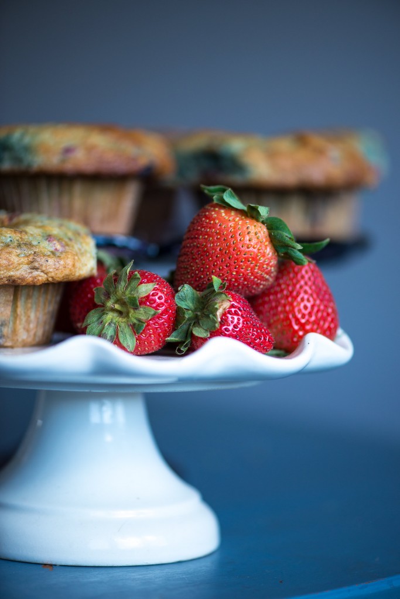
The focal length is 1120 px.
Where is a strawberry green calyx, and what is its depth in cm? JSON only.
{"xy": [270, 222], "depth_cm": 48.4}
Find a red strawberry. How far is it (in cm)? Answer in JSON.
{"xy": [233, 245], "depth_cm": 47.5}
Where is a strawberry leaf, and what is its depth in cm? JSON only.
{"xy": [198, 312], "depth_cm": 46.6}
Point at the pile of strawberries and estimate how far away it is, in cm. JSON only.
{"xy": [213, 289], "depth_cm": 46.4}
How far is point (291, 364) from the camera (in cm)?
45.3
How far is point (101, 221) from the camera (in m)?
0.72
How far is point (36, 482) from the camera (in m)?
0.51
